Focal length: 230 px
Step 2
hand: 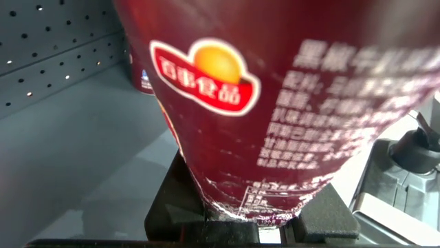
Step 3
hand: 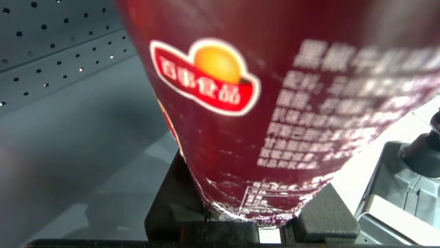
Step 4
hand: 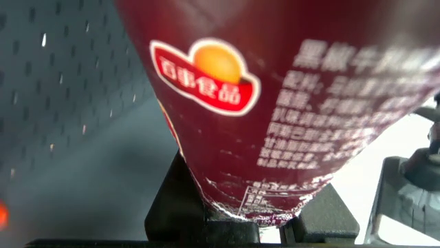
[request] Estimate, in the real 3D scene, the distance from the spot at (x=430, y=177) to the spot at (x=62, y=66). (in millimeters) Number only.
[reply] 638
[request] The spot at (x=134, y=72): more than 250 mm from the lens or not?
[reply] yes
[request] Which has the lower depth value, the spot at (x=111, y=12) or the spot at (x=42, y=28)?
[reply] spot at (x=42, y=28)
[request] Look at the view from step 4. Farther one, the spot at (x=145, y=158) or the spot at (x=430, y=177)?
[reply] spot at (x=430, y=177)
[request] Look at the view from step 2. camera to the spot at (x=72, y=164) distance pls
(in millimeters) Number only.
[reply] 254
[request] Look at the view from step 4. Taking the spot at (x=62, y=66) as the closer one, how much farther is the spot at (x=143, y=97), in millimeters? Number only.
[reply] 162
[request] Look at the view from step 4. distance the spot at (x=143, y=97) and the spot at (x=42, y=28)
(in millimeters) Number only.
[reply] 205
